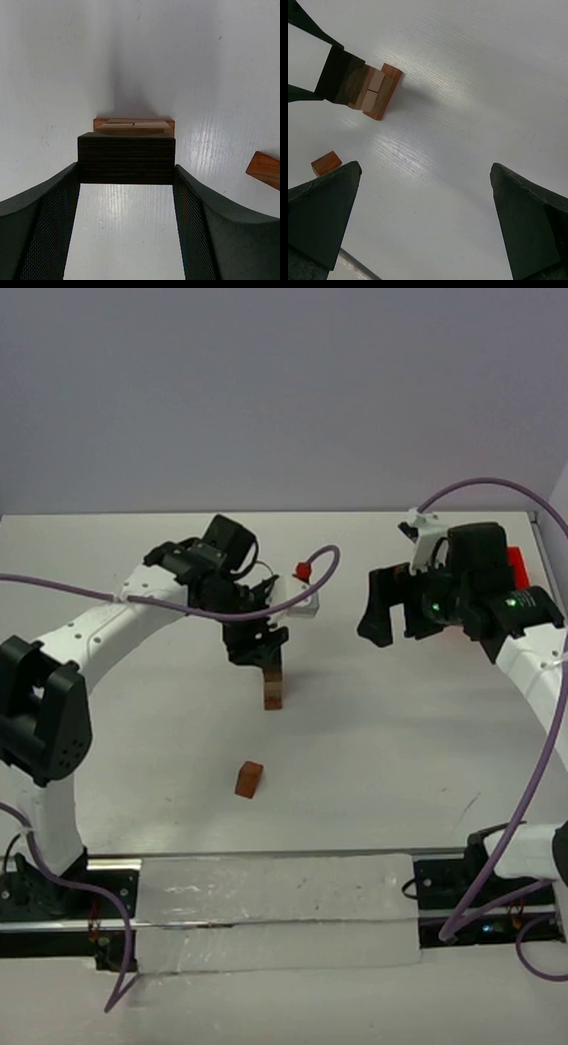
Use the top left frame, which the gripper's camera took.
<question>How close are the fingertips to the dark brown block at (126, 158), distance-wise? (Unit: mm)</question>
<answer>14 millimetres in a straight line.</answer>
